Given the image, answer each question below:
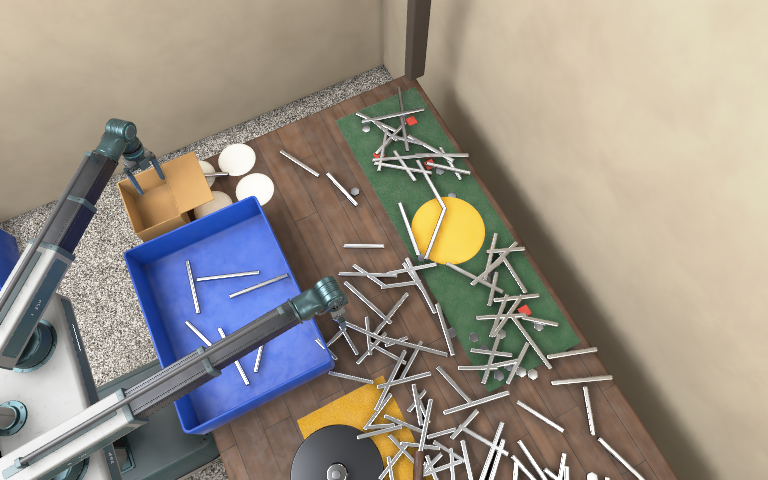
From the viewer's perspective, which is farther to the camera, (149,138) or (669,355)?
(149,138)

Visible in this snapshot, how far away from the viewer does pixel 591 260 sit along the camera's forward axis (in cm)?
182.0

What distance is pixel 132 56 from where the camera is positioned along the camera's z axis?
2.172 meters

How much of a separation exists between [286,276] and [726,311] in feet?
4.193

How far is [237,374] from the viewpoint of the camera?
165.1 cm

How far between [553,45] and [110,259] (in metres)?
2.238

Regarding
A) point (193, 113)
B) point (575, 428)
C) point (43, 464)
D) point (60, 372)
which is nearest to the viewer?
point (43, 464)

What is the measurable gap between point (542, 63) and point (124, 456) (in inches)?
79.87

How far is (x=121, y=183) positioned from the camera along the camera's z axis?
1.795 meters

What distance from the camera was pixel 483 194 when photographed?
6.181 feet

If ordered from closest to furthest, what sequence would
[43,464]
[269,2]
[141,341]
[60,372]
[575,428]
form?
[43,464]
[60,372]
[575,428]
[269,2]
[141,341]

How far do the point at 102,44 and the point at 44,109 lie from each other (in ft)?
1.341

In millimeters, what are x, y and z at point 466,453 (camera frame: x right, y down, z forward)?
(245, 635, 1544)

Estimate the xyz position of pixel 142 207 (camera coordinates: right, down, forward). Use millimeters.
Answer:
(-873, -117, 1876)

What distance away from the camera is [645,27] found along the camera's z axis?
1.163 metres

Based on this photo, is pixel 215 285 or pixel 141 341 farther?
pixel 141 341

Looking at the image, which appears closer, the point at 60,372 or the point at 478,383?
the point at 60,372

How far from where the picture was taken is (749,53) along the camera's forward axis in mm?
968

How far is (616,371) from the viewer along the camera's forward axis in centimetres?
201.2

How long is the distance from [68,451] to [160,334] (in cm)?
47.9

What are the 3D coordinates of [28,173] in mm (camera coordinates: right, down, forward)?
(-1677, -314, 2448)

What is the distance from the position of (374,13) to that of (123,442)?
2232 millimetres

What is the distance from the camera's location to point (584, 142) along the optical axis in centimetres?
155.7
